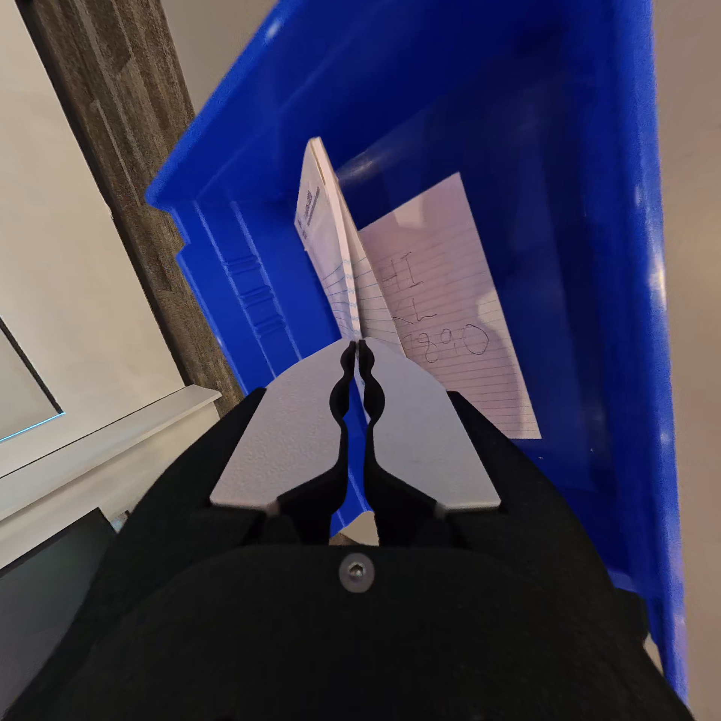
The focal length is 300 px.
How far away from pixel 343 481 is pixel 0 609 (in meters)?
1.424

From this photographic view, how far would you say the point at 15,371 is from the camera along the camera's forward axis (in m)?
1.713

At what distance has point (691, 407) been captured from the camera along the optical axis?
15.9 centimetres

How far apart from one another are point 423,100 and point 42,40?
2763 millimetres

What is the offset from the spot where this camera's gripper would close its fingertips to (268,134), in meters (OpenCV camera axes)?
(-0.044, -0.102, 0.003)

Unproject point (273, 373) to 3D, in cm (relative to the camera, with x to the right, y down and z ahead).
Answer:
(-6.5, 1.0, 22.6)

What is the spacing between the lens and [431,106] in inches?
6.43

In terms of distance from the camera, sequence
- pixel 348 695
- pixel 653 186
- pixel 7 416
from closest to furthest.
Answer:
pixel 348 695, pixel 653 186, pixel 7 416

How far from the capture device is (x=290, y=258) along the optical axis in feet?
0.783

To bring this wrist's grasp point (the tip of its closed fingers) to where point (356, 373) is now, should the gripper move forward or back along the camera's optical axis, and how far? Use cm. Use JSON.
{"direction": "forward", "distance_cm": 3.2}

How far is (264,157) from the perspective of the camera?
0.166m

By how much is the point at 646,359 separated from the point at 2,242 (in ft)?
8.378

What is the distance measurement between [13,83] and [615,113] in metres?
2.744

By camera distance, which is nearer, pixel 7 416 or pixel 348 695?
pixel 348 695

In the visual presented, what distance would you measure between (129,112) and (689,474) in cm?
224.9

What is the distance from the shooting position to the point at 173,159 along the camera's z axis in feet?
0.489

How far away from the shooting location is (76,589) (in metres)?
0.968

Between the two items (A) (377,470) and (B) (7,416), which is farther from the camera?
(B) (7,416)

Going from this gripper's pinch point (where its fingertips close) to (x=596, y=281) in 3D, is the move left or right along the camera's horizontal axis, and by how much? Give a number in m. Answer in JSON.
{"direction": "right", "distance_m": 0.120}

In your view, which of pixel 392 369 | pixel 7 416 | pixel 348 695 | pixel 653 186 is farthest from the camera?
pixel 7 416

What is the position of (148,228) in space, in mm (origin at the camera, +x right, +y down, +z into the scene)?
(-1278, -797, 1827)

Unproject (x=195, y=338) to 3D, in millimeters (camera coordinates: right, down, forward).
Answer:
(-1144, -155, 2097)

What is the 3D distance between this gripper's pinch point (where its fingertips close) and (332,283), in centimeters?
5.1

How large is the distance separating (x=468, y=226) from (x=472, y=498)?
160 mm

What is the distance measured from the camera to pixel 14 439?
5.628 ft

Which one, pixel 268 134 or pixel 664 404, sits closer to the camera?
pixel 664 404

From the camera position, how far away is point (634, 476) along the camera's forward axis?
0.415 feet
